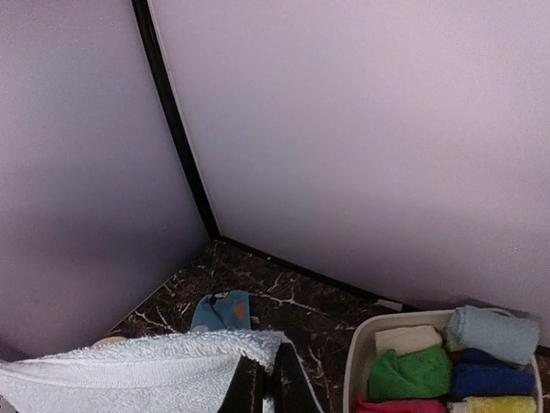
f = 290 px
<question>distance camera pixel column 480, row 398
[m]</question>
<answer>The camera is 0.302 m from pixel column 480, row 398.</answer>
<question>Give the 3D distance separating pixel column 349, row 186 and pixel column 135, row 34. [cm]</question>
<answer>~64.5 cm</answer>
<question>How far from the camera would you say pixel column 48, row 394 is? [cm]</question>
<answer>Maybe 12.6 cm.</answer>
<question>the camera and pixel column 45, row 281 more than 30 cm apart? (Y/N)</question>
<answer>Y</answer>
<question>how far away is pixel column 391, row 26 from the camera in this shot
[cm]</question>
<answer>Its depth is about 33.9 cm.</answer>
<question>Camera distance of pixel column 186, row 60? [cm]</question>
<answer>Looks like 63.3 cm.</answer>
